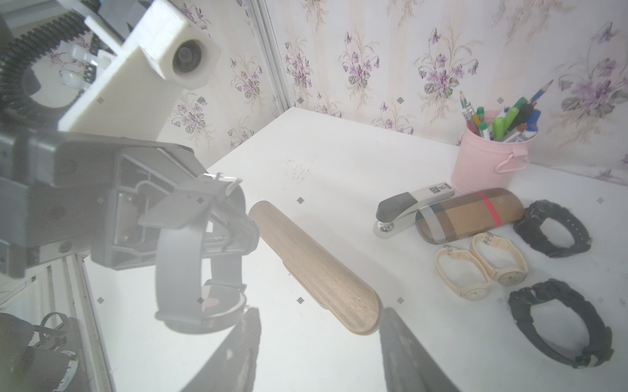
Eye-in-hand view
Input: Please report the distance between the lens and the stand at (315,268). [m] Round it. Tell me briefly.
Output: 0.28 m or so.
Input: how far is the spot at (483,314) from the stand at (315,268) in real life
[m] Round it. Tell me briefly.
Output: Roughly 0.22 m in a straight line.
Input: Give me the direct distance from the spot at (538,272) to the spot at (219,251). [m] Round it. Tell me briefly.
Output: 0.41 m or so.
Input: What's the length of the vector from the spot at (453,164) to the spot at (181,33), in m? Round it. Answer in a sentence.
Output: My estimate is 0.51 m.
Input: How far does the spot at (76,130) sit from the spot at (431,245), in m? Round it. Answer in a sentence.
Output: The distance is about 0.41 m.
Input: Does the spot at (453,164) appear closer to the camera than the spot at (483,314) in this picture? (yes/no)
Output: No.
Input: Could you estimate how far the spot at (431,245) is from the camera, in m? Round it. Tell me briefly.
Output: Estimated at 0.36 m.
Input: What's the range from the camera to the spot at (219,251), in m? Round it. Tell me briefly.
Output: 0.13 m or so.
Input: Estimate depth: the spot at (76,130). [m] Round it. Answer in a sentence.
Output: Its depth is about 0.11 m.
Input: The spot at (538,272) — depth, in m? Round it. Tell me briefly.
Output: About 0.30 m.
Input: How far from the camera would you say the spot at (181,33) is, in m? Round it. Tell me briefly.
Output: Roughly 0.11 m from the viewpoint.
